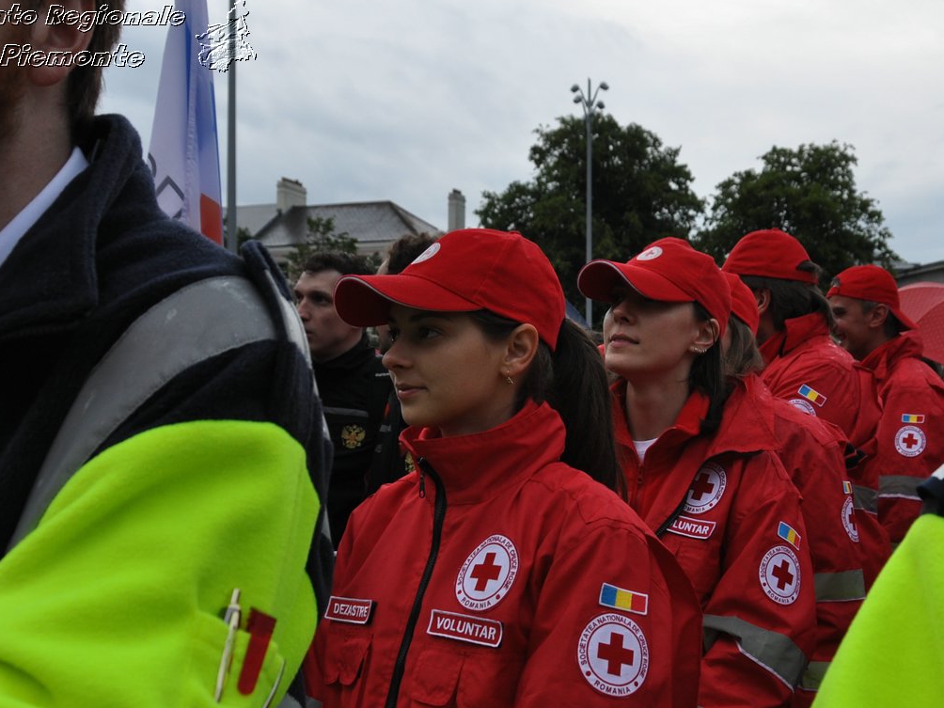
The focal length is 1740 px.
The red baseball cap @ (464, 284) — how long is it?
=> Approximately 0.25 meters
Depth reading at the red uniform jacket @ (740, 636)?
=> Approximately 2.18 meters
